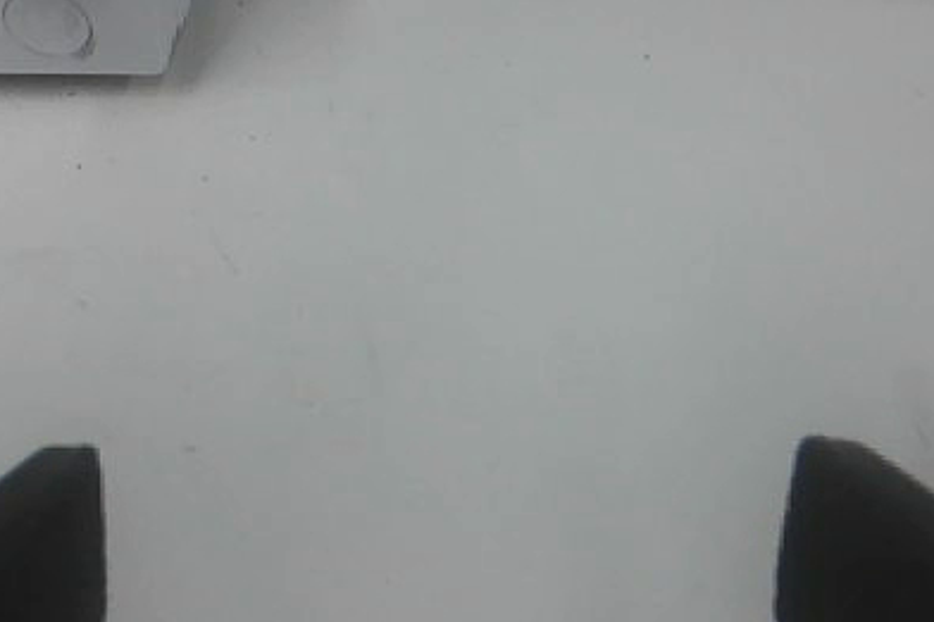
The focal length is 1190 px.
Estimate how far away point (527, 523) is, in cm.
40.8
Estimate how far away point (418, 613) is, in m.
0.387
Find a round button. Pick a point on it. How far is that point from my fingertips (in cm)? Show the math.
Where the fingertips would meet: at (444, 528), depth ≈ 12.0 cm
Round button: at (48, 25), depth ≈ 51.1 cm
Forward = object depth - fingertip depth = 51.1 - 12.0 = 39.1 cm
Right of the fingertips ≈ -16.8 cm
Down from the fingertips ≈ -11.4 cm
Straight-line distance = sqrt(forward^2 + right^2 + down^2) = sqrt(39.1^2 + (-16.8)^2 + (-11.4)^2) = 44.1 cm
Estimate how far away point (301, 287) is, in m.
0.476
